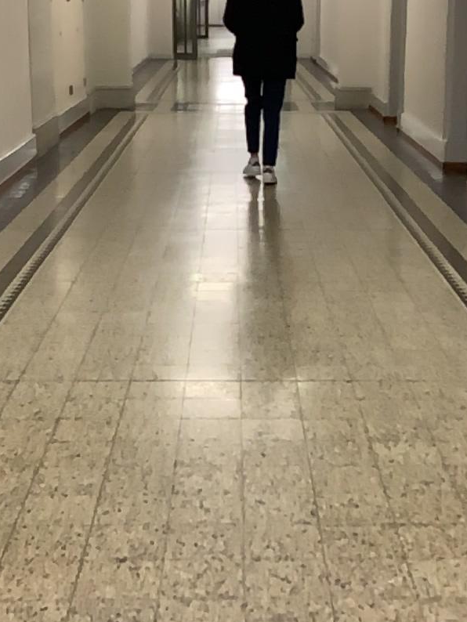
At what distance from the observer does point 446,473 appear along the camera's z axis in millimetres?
3629

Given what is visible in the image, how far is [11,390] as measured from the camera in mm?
4298

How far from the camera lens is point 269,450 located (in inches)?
150

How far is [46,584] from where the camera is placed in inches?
117

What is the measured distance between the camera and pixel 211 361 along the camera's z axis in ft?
15.2

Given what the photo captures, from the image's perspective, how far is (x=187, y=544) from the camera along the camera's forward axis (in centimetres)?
318

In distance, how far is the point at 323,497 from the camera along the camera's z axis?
3.47m
